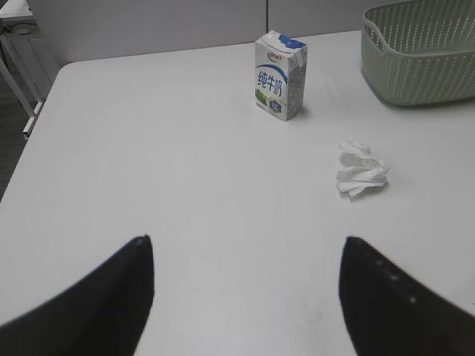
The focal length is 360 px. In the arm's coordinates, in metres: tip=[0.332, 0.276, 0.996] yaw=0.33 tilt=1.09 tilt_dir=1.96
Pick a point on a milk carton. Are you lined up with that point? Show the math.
Milk carton: at (280, 55)
Spot straight below the gripper: below the picture
Offset right in the picture ≈ 0.031 m
Offset up in the picture ≈ 0.343 m
Picture right, in the arm's axes = (cos(yaw), sin(yaw)) = (cos(0.33), sin(0.33)) = (0.946, 0.324)
Picture up, in the arm's axes = (-sin(yaw), cos(yaw)) = (-0.324, 0.946)
Move = offset right × picture right + offset up × picture up = 0.031 × (0.946, 0.324) + 0.343 × (-0.324, 0.946) = (-0.082, 0.335) m
Goal = tip + move = (0.332, 0.276) + (-0.082, 0.335) = (0.250, 0.611) m
Distance to move = √((-0.082)² + 0.335²) = 0.345 m
Lined up (within 0.02 m)? 0.345 ≥ 0.02, so no
